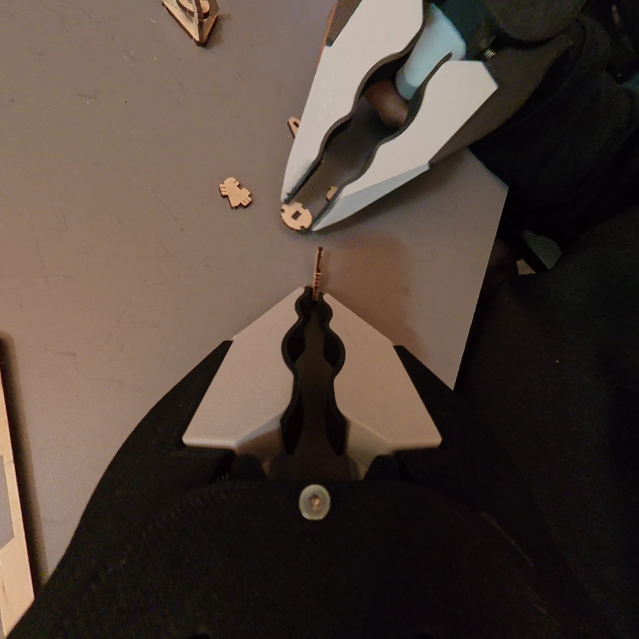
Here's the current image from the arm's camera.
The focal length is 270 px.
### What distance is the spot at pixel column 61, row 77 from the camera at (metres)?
roughly 0.124 m

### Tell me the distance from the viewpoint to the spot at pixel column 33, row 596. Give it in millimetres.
roughly 87 mm

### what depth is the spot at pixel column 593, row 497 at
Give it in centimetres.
roughly 14.6 cm

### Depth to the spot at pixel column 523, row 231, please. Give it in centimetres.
roughly 35.0 cm

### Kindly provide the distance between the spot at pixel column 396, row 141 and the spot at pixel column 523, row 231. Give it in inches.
roughly 12.7 in

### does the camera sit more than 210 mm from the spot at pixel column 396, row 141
no

